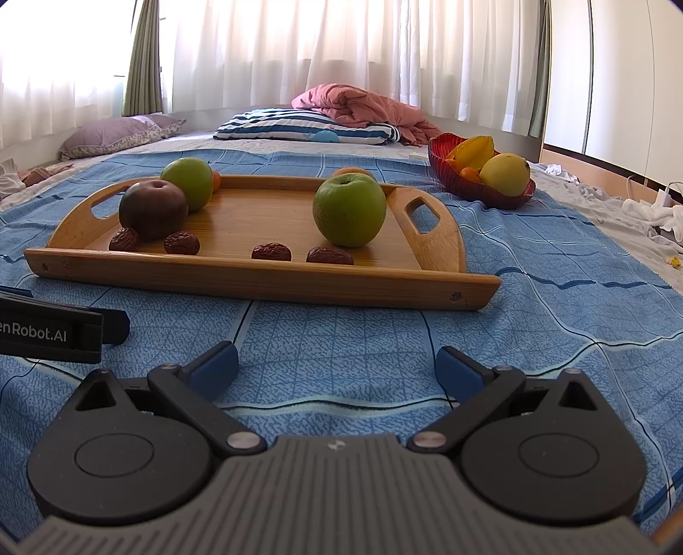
Query: I want the one farther from the camera, the spot at (267, 406) or the spot at (436, 121).
Result: The spot at (436, 121).
Query: Which is nearer to the camera, would you say: the spot at (596, 213) or the spot at (366, 28)?
Result: The spot at (596, 213).
Query: Which object has the greater depth, the spot at (253, 36) or the spot at (501, 140)?
Result: The spot at (501, 140).
